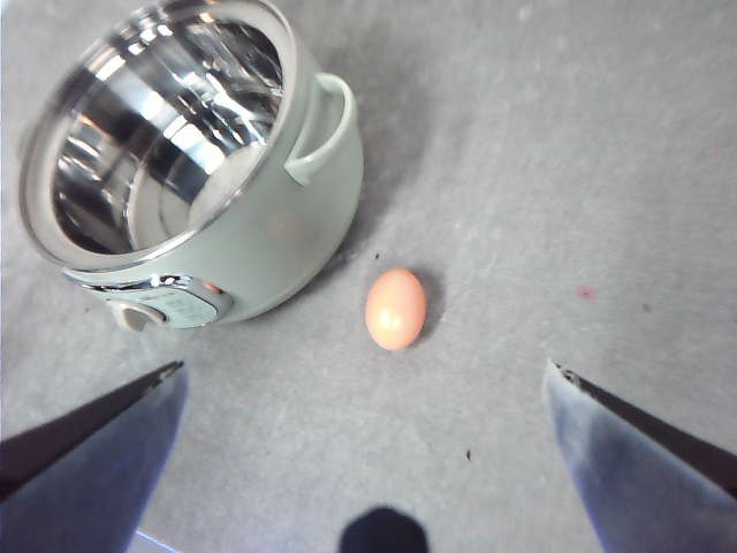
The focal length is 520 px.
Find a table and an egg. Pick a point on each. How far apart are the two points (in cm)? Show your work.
Table: pixel (553, 173), depth ≈ 39.4 cm
Egg: pixel (397, 309), depth ≈ 35.7 cm
Gap across the image ≈ 15.6 cm
Depth gap = 39.4 − 35.7 = 3.7 cm
Distance = √(gap across the image² + depth gap²) = √(15.6² + 3.7²) = 16.0 cm
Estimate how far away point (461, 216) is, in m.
0.407
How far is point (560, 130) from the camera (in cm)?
40.5
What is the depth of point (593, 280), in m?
0.354
